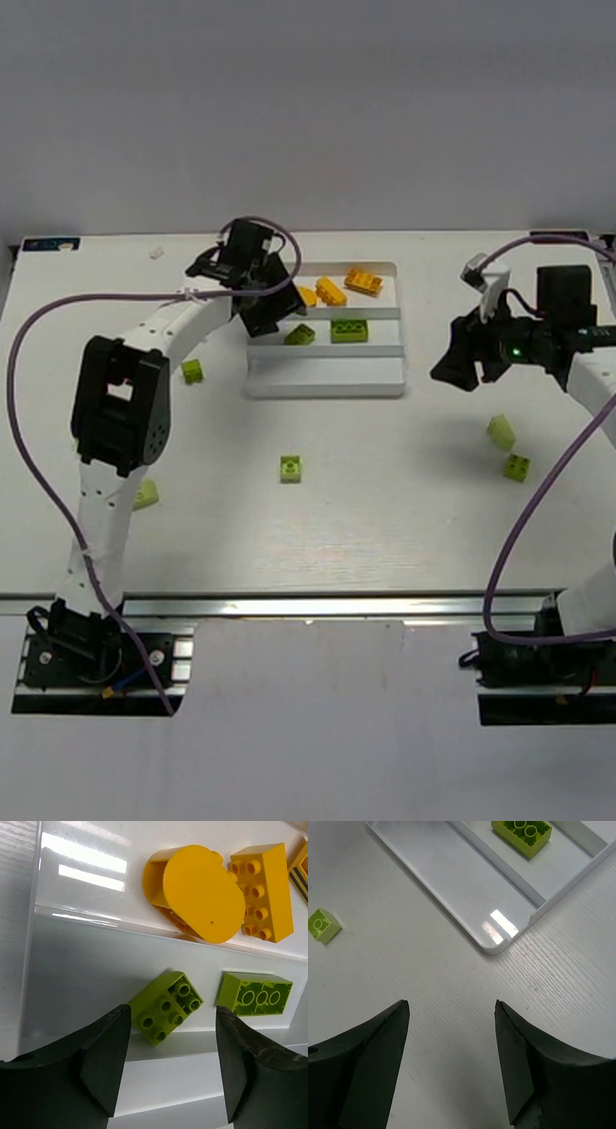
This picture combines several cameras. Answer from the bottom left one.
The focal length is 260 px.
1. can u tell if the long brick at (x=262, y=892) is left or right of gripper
Right.
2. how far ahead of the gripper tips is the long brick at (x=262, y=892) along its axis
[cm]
7 cm.
